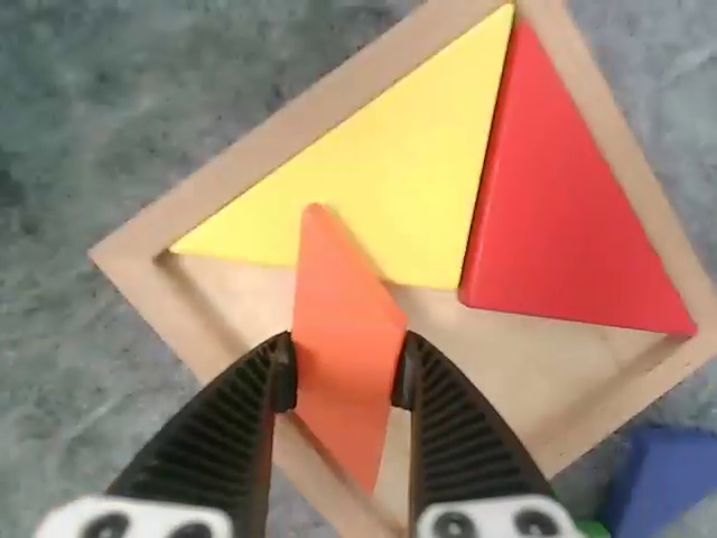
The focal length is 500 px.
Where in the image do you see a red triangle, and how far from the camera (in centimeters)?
(549, 224), 12.7 centimeters

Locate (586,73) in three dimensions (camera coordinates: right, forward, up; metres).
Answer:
(0.052, 0.123, 0.047)

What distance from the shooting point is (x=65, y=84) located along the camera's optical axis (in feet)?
0.37

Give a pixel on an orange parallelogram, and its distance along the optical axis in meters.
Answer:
(342,325), 0.114 meters

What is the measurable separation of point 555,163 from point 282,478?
109mm

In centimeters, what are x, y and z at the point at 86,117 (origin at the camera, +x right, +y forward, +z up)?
(-6.4, 11.4, 3.4)

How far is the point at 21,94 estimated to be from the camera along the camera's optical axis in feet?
0.36

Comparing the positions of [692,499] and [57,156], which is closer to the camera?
[57,156]

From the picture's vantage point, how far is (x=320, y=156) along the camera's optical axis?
11.6 centimetres

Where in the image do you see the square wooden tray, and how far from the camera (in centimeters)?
(147, 281), 11.5 centimeters

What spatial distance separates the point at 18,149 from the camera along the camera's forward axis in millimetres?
113

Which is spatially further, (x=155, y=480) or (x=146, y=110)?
(x=146, y=110)

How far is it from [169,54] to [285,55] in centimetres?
2.6

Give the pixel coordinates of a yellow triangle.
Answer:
(381,181)

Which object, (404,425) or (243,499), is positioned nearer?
(243,499)

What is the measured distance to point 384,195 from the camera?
0.393 feet

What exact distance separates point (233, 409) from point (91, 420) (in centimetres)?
5.4

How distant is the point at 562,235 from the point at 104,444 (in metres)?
0.13

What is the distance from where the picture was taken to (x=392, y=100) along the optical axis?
117 millimetres

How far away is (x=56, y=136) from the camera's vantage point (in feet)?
0.37

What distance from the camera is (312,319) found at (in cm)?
11.4
